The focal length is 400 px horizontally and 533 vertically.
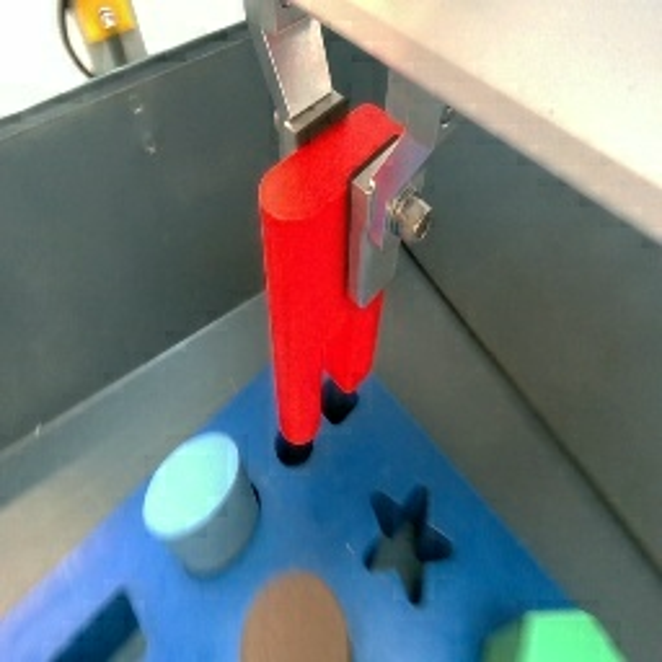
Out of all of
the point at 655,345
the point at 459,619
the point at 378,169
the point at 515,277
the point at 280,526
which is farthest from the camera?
the point at 515,277

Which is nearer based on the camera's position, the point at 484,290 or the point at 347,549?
the point at 347,549

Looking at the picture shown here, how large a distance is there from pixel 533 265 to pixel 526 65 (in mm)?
257

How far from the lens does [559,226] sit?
0.280m

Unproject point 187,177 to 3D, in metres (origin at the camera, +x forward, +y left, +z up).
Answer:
(0.284, 0.096, 0.081)

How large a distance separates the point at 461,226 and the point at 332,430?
17.8 cm

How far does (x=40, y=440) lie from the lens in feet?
0.960

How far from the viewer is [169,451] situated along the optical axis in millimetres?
286

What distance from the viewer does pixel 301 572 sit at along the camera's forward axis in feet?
0.507

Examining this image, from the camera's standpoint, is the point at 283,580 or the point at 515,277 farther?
the point at 515,277

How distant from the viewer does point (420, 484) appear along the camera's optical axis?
0.220 metres

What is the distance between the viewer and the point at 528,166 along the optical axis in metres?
0.294

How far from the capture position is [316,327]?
0.141 meters

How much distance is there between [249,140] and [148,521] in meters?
0.211

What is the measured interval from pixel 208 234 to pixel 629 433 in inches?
11.94

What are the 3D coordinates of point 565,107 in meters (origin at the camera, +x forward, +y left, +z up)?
(0.060, -0.036, 0.025)

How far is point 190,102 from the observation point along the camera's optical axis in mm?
267

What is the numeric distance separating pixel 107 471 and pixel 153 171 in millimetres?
159

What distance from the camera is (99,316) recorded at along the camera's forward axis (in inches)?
11.36

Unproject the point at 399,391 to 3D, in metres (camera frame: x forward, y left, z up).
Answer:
(0.303, -0.057, -0.034)

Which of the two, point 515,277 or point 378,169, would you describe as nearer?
point 378,169

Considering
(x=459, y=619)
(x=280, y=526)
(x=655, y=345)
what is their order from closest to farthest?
1. (x=459, y=619)
2. (x=280, y=526)
3. (x=655, y=345)

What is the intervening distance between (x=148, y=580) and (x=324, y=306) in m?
0.148
